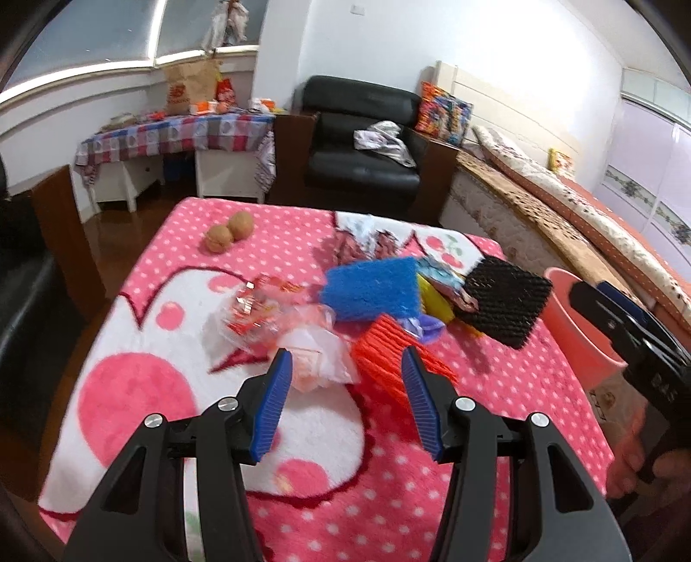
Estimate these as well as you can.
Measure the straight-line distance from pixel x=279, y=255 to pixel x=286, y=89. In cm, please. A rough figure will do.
Approximately 166 cm.

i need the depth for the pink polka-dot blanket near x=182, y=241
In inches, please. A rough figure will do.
Approximately 11 in.

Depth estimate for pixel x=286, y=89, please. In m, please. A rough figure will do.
Approximately 1.36 m.

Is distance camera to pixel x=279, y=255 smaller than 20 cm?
No.

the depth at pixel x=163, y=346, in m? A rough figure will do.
Approximately 0.18 m.

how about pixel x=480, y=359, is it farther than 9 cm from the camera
Yes.

